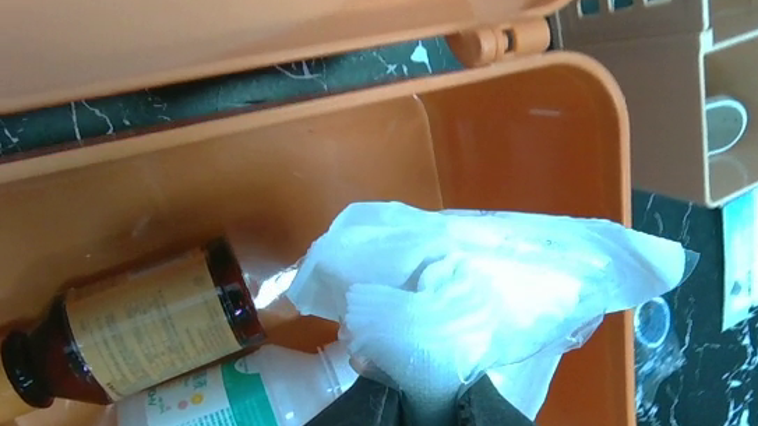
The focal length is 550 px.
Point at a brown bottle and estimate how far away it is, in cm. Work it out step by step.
Location: (116, 337)
Opposite edges: (100, 282), (137, 392)
Apparent size = sqrt((137 - 100)^2 + (392 - 282)^2) = 116 px
Actual size ≈ 4.2 cm
Depth = focal length * actual size / apparent size = 550 * 4.2 / 116 = 19.9 cm
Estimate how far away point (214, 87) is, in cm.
21.5
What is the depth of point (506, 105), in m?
0.186
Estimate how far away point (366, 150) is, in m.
0.245
